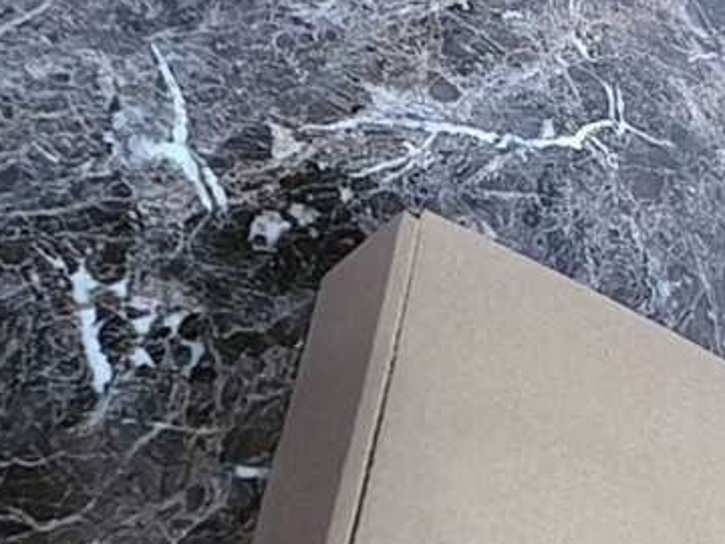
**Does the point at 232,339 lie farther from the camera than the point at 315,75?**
nope

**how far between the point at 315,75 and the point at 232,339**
4.5 inches

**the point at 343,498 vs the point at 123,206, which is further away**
the point at 123,206

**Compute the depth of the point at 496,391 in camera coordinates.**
7.1 inches

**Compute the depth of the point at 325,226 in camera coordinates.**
9.7 inches

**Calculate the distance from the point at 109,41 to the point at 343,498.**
7.1 inches

